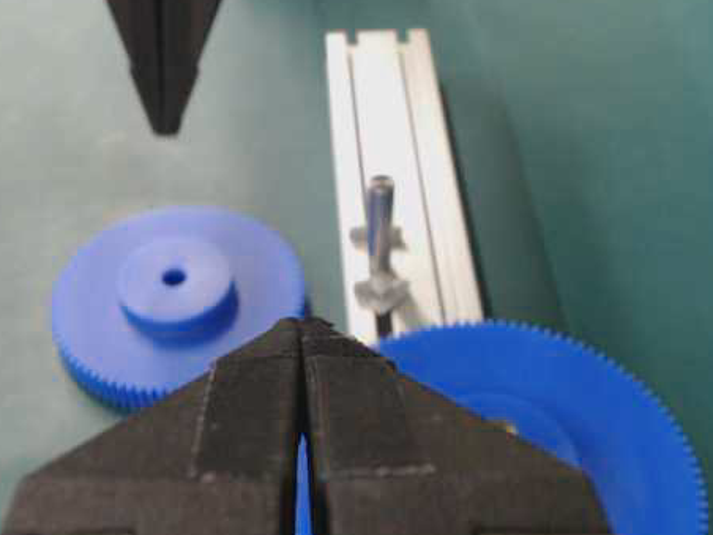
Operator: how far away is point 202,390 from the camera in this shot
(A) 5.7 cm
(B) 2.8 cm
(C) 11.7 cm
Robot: C
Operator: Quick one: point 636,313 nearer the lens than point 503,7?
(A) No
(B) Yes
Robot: B
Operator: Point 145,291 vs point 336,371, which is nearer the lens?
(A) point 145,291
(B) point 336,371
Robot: B
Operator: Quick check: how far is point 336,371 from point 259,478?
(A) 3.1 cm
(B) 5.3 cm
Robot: A
